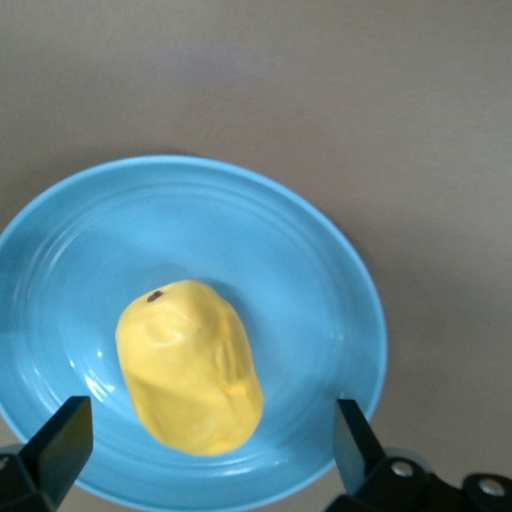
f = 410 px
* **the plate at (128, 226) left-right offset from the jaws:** 44 millimeters left
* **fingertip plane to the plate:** 42 millimeters
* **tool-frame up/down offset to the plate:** 70 millimeters up
